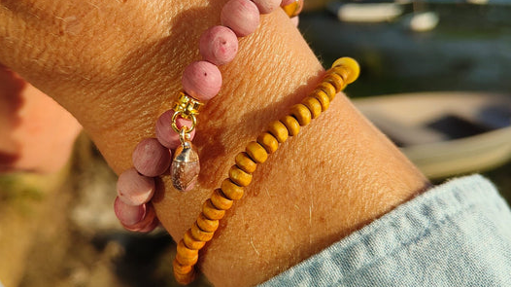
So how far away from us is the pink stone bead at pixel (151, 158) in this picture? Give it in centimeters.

It's about 15.4 cm away.

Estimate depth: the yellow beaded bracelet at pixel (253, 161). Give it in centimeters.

Roughly 14.7 cm from the viewpoint.

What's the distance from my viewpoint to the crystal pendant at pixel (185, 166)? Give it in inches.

The crystal pendant at pixel (185, 166) sits about 5.9 in away.

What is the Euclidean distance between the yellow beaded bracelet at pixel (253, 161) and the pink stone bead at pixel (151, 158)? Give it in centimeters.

Approximately 2.4 cm.

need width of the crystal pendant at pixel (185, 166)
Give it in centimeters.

I'd estimate 0.6 cm.

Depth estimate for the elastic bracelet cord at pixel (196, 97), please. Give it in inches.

Estimated at 5.9 in.

